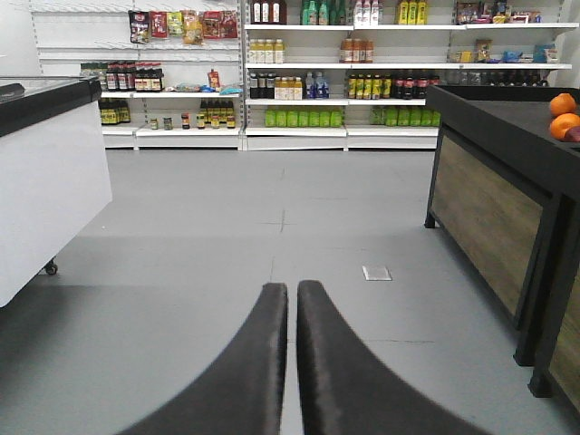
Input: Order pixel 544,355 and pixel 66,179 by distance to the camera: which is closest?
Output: Going with pixel 544,355.
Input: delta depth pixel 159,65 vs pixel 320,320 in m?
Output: Estimated 3.95 m.
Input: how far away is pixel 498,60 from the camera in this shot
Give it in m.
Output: Depth: 3.90 m.
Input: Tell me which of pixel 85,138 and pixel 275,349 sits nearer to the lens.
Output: Pretty sure it's pixel 275,349.
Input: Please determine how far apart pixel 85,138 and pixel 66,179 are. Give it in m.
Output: Close to 0.21 m.
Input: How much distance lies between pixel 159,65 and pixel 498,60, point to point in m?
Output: I get 2.97 m.
